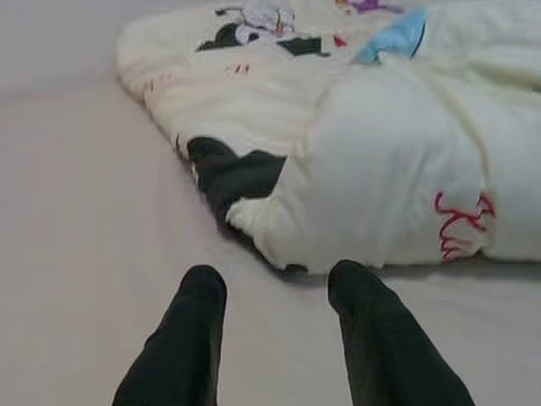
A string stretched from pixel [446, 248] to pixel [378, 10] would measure 599 millimeters.
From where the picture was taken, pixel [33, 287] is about 351 millimeters away.
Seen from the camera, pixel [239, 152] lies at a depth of 409 millimeters.
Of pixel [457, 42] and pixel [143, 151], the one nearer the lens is pixel [457, 42].
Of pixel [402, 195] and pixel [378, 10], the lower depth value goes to pixel [402, 195].
